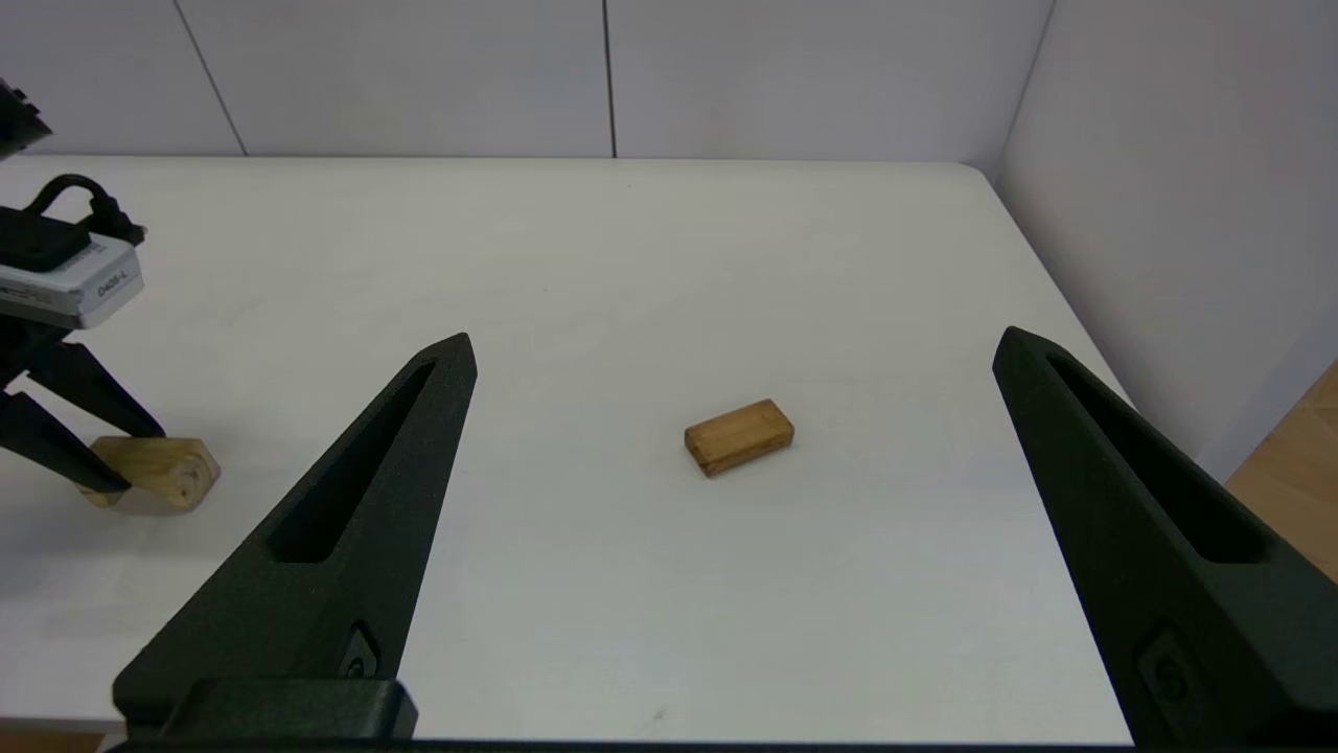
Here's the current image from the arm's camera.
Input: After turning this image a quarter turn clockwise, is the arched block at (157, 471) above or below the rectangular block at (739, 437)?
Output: above
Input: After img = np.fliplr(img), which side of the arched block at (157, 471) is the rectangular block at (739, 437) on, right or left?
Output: left
